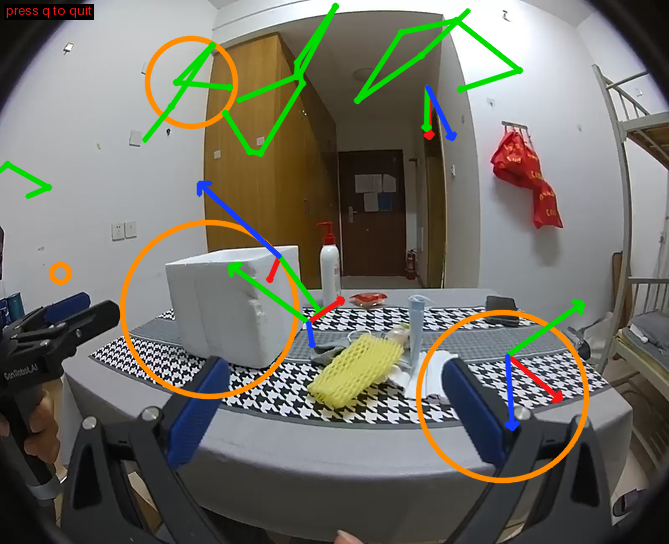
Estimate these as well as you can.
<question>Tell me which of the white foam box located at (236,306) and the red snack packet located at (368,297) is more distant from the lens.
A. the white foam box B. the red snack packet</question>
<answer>B.</answer>
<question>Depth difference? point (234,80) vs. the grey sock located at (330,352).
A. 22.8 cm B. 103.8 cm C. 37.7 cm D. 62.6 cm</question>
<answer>B.</answer>
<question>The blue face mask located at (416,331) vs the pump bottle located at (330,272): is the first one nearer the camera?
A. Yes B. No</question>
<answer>A.</answer>
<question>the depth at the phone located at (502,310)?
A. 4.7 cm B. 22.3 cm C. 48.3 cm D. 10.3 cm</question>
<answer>C.</answer>
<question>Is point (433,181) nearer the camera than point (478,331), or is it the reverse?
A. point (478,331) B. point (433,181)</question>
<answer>A.</answer>
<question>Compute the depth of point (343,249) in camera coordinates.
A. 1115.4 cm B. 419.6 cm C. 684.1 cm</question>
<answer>B.</answer>
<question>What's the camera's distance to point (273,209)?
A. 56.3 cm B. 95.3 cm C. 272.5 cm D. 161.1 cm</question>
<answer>D.</answer>
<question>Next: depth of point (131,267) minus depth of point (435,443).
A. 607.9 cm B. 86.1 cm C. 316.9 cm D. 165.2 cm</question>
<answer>B.</answer>
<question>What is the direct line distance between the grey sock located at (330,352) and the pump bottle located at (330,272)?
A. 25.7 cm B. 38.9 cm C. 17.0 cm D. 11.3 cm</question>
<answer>A.</answer>
